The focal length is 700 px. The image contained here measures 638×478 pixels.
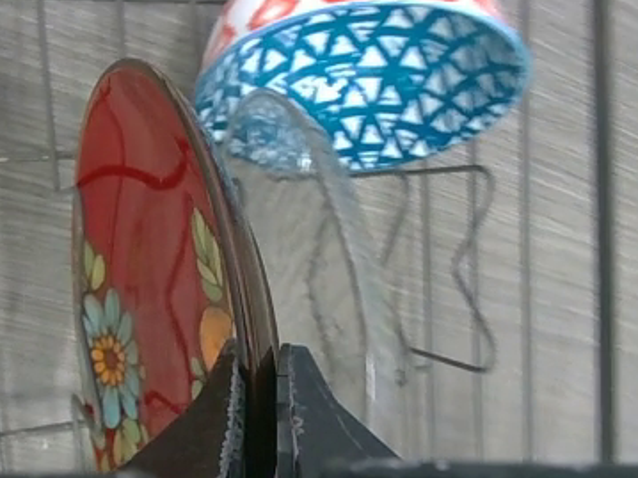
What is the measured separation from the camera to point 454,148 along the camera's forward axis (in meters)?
0.36

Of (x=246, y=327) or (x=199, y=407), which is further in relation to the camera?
(x=246, y=327)

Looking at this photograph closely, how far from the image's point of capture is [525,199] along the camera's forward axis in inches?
14.67

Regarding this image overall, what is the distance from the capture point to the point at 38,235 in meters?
0.29

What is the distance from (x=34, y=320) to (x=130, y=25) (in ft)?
0.43

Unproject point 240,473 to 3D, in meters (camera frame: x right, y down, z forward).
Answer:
(-0.010, 0.029, 0.084)

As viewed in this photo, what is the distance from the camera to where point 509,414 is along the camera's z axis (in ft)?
1.24

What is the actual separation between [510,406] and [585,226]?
0.11m

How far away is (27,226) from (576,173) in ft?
0.92

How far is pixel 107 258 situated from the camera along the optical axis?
213mm

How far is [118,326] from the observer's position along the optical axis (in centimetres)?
21.0

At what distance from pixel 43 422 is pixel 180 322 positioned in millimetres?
149

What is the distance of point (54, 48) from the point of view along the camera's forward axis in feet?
0.94

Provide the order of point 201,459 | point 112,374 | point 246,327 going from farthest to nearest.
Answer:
point 112,374 > point 246,327 > point 201,459

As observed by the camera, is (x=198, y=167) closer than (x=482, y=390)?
Yes

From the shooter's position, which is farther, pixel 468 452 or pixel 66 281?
pixel 468 452

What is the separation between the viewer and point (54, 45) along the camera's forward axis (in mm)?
287

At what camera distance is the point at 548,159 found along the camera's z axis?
380 millimetres

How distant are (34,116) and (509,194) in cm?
23.5

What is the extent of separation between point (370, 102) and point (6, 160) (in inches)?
5.90

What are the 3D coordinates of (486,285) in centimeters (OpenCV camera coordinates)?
(8.7, 2.4, 36.9)

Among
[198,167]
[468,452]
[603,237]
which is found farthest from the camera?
[603,237]

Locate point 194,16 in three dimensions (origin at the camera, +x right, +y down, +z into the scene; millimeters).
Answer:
(-55, -97, 308)
